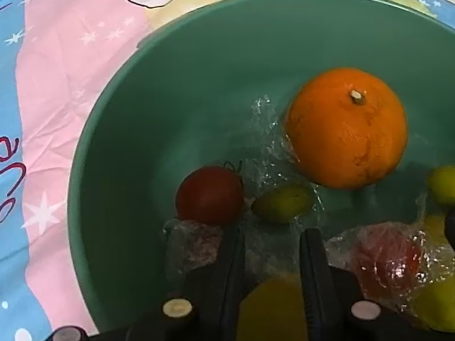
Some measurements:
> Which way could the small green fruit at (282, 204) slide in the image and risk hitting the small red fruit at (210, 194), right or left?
left
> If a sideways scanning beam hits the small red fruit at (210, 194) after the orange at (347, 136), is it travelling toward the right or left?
left
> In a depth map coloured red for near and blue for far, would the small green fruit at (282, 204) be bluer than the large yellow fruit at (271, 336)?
yes
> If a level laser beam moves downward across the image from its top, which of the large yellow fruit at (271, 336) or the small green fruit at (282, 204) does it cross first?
the small green fruit
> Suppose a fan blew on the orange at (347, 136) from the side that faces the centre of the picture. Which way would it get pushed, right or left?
right
